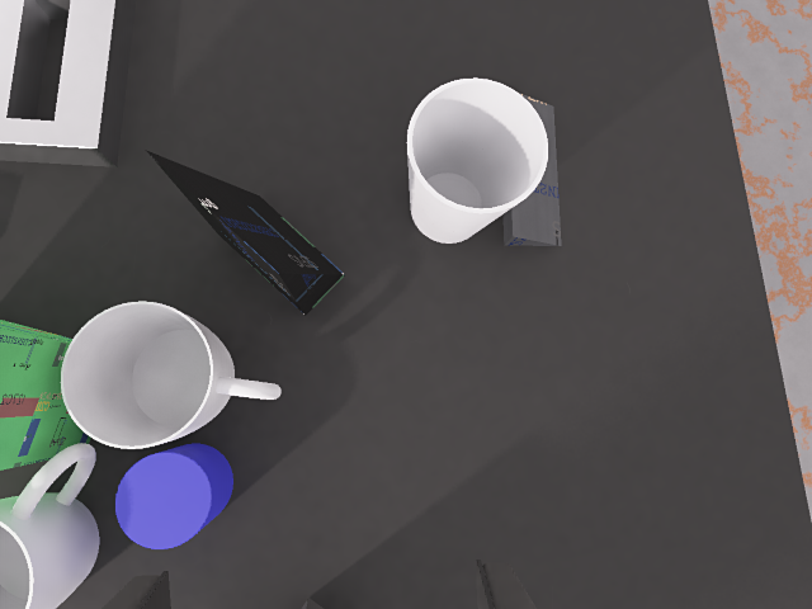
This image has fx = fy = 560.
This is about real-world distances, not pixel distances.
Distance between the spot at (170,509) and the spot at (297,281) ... 15.5 cm
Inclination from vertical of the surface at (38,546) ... 0°
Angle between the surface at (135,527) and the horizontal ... 0°
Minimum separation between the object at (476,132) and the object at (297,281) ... 6.6 cm
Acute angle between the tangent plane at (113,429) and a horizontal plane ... 88°
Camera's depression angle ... 80°
